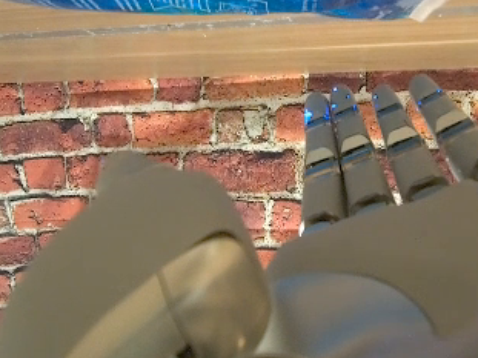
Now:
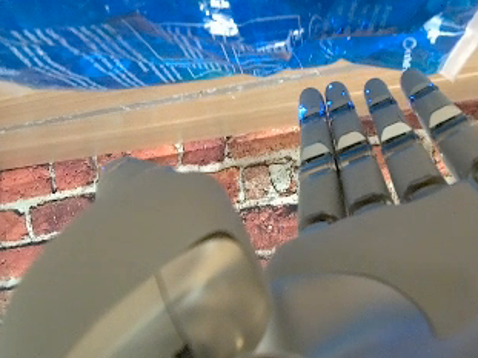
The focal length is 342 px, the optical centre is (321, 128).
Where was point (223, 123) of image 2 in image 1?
[200, 63]
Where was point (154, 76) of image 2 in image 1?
[111, 1]
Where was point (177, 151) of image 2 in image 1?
[152, 86]
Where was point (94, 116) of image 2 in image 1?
[58, 37]
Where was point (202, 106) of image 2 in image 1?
[173, 41]
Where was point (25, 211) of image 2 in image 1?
out of view
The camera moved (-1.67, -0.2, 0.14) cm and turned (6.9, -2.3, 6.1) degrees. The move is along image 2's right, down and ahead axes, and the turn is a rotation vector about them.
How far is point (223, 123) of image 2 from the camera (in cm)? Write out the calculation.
Match in image 1: (200, 63)
Lens distortion: small, but non-square pixels can throw off triangulation
Depth ≈ 45.3 cm
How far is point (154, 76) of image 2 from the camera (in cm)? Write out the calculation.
Match in image 1: (111, 1)
Lens distortion: small, but non-square pixels can throw off triangulation
Depth ≈ 19.7 cm
